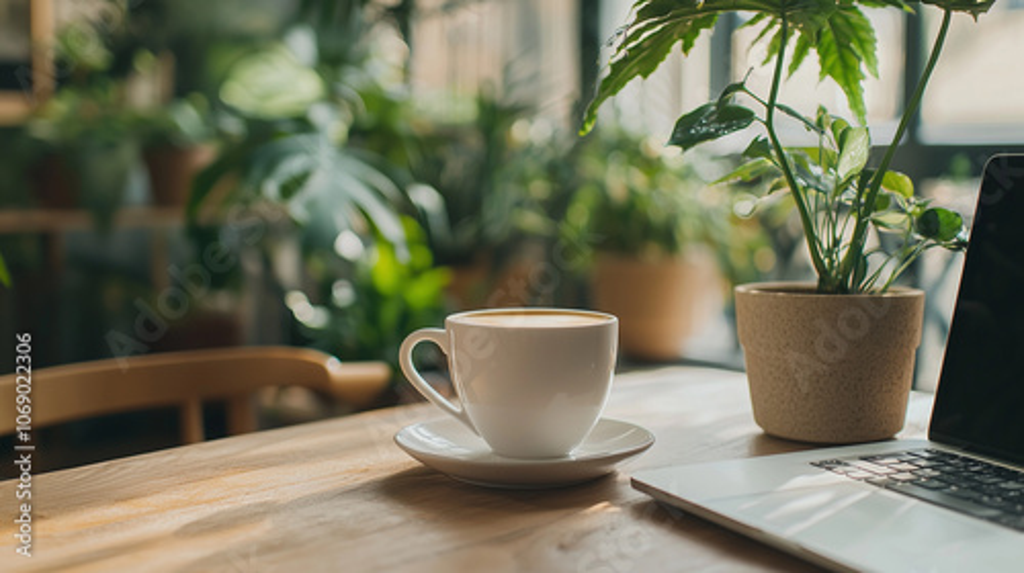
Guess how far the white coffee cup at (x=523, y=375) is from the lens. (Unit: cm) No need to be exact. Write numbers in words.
eighty-eight centimetres
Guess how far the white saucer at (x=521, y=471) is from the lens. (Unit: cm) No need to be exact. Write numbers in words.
eighty-seven centimetres
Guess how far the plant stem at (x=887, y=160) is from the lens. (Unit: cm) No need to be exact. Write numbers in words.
ninety-six centimetres
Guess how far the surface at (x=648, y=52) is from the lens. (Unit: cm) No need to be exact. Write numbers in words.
ninety-seven centimetres
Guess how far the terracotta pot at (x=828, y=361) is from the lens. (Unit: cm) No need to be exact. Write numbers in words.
ninety-eight centimetres
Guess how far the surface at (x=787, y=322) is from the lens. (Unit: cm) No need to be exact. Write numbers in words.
ninety-eight centimetres
